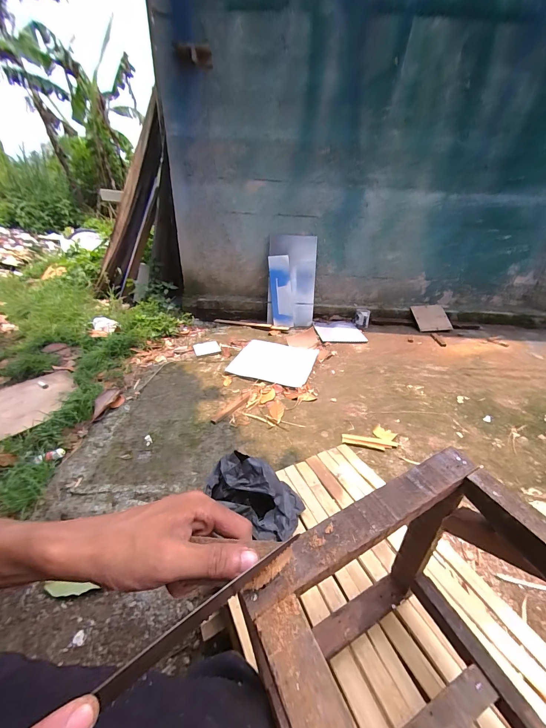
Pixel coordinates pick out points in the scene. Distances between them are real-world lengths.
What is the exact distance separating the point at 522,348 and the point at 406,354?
846mm

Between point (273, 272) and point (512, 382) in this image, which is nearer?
point (512, 382)

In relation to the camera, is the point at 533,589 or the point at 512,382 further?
the point at 512,382

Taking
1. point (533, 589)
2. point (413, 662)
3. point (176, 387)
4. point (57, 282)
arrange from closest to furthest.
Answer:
point (413, 662) → point (533, 589) → point (176, 387) → point (57, 282)

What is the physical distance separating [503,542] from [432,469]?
2.96 inches

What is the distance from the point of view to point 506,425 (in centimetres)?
130.1

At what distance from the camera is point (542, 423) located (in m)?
1.311

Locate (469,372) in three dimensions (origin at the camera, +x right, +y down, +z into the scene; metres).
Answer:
(1.128, 0.050, 1.687)

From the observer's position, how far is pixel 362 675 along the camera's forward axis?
0.373 metres

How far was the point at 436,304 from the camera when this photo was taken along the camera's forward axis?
2302 millimetres

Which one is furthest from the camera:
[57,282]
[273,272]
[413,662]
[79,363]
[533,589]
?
[57,282]

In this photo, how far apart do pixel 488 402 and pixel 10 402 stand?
7.492 ft

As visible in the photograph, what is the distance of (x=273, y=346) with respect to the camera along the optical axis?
186.6 cm

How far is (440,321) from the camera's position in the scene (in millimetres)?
2209

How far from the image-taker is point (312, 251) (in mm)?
2092

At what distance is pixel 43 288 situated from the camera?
228.4 cm

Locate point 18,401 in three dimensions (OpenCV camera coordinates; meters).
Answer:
(-1.185, 0.174, 1.366)

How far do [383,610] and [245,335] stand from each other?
1734mm

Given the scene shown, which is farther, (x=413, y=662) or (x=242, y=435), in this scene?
(x=242, y=435)

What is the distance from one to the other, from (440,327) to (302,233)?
1226mm

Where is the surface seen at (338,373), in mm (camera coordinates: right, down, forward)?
(367, 55, 1635)

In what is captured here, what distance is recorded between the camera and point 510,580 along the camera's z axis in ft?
2.651

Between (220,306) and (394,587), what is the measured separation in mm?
2046
